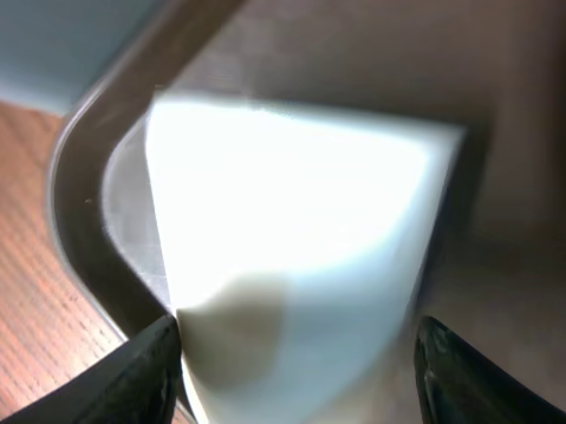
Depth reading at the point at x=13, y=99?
Roughly 5.1 inches
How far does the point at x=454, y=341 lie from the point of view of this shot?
Roughly 3.1 inches
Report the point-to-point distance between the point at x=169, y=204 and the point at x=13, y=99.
Roughly 2.4 inches
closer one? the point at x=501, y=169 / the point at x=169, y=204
The point at x=501, y=169
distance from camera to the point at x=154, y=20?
Roughly 5.1 inches
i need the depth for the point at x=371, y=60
Roughly 5.1 inches
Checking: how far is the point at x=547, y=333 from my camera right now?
Roughly 5.0 inches
